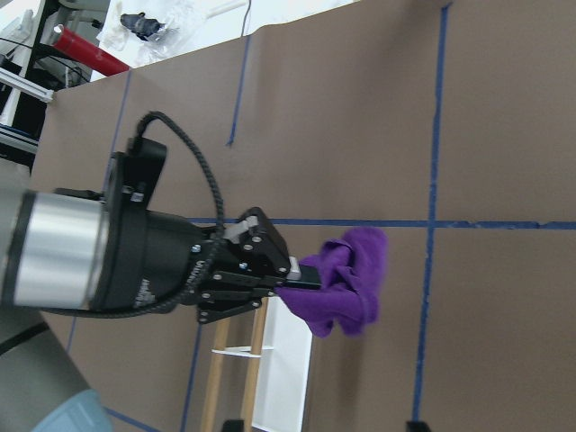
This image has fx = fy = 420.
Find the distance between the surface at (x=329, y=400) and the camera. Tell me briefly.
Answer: Looks like 604 mm.
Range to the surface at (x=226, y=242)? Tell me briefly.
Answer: Depth: 322 mm.
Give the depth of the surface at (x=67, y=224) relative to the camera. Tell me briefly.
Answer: I'd estimate 261 mm.
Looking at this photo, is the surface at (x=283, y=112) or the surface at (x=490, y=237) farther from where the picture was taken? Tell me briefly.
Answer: It's the surface at (x=283, y=112).
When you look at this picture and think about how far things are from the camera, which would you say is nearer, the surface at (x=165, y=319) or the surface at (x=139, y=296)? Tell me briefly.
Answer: The surface at (x=139, y=296) is nearer the lens.
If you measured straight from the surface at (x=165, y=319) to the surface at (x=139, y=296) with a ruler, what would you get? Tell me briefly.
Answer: Around 582 mm.
